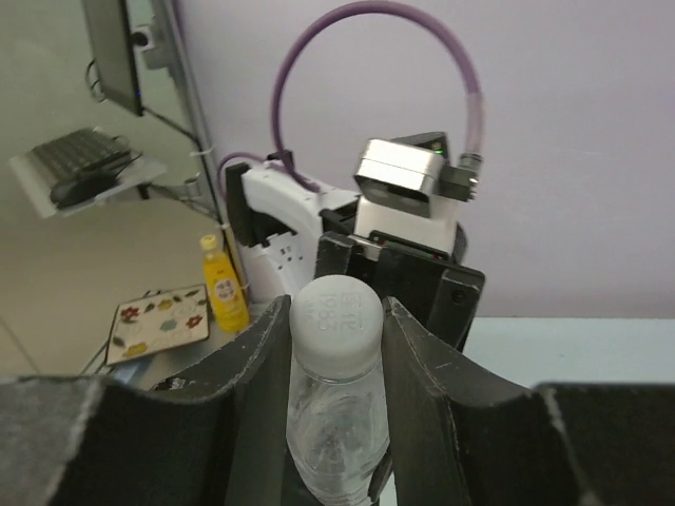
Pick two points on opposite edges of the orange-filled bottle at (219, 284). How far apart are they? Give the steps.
Real size: about 5.9 cm
Opposite edges: (208, 289), (237, 279)
Apparent size = sqrt((237 - 208)^2 + (289 - 279)^2) = 31 px
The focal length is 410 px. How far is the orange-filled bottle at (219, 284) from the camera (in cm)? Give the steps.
Depth = focal length * real size / apparent size = 410 * 5.9 / 31 = 78.0 cm
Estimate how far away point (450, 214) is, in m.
0.235
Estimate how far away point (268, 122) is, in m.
0.728
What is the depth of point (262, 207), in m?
0.526
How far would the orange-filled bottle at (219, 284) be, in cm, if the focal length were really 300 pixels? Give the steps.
Depth = focal length * real size / apparent size = 300 * 5.9 / 31 = 57.1 cm
